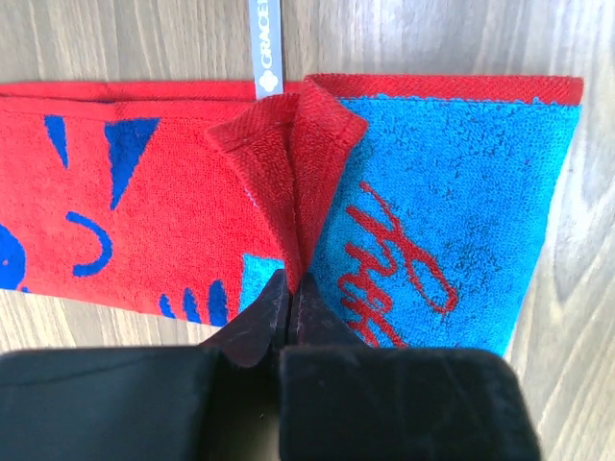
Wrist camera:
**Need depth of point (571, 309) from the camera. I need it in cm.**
approx. 16.8 cm

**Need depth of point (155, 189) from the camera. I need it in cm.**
approx. 19.5 cm

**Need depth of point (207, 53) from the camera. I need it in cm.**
approx. 17.0 cm

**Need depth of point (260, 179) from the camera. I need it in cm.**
approx. 12.7 cm

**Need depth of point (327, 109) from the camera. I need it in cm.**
approx. 13.2 cm

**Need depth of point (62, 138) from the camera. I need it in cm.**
approx. 19.9 cm

